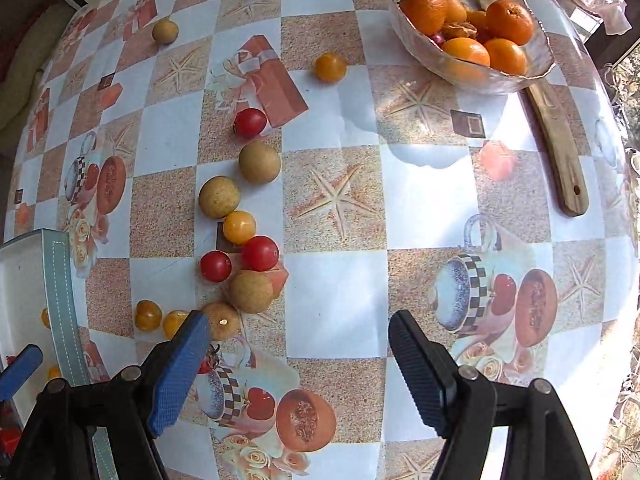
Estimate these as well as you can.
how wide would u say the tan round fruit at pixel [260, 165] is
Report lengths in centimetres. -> Around 2.7cm, I'd say.
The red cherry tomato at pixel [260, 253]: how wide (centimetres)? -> Around 2.1cm, I'd say.
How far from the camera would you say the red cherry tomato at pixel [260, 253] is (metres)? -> The red cherry tomato at pixel [260, 253] sits about 0.163m away.
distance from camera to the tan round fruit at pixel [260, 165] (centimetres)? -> Maybe 16.2cm.
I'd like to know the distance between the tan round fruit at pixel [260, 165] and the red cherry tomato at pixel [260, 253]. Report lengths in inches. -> Around 2.0in, point to point.
